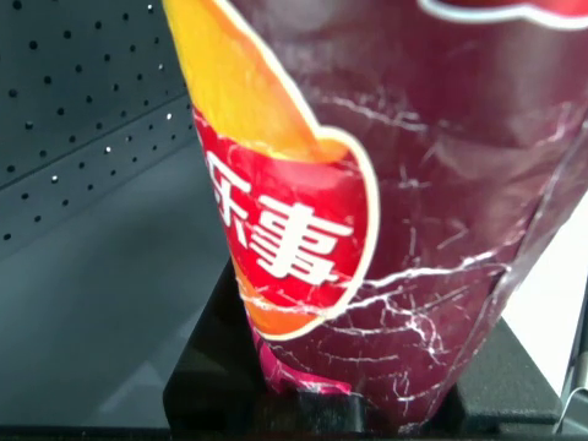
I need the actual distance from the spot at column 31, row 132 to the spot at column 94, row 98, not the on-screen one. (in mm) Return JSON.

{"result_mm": 55}

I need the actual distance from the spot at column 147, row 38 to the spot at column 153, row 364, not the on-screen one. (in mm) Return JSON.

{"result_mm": 257}

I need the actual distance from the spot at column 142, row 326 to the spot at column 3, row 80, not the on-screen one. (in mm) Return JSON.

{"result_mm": 182}

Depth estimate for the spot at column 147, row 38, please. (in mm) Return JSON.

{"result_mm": 335}

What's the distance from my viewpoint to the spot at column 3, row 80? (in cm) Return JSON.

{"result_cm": 25.5}

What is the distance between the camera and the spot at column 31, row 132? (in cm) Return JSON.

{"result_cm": 28.3}

